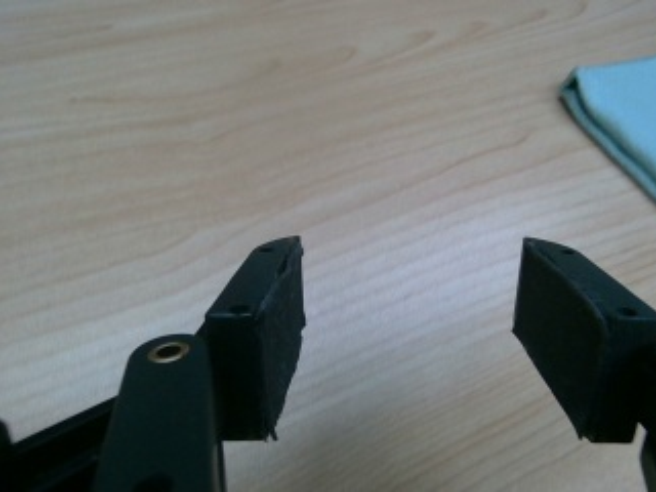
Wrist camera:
[request] I'd like to know how much farther the point at (9, 152) is than the point at (435, 343) from where the camera is.
A. 2.9 inches B. 4.4 inches C. 6.8 inches D. 1.9 inches
[reply] D
[request] Kindly provide the distance between the point at (29, 121) and the point at (435, 343).
A. 2.6 inches B. 7.8 inches C. 3.7 inches D. 5.4 inches
[reply] B
[request] The point at (585, 136) is how far from the point at (9, 152)?
A. 10.2 inches B. 22.0 inches C. 2.2 inches D. 4.7 inches
[reply] A
[request] Depth estimate for the point at (29, 121), please.
A. 5.1 inches B. 13.1 inches C. 8.2 inches D. 21.2 inches
[reply] C
[request] The point at (101, 335) and the point at (427, 316): distance?
A. 2.2 inches B. 4.3 inches
[reply] B
[request] closest to cam between the point at (66, 130) and the point at (101, 335)?
A. the point at (66, 130) B. the point at (101, 335)
[reply] B
[request] At what distance from the camera does the point at (585, 136) appear?
A. 1.9 inches B. 16.8 inches C. 3.9 inches D. 8.1 inches
[reply] D
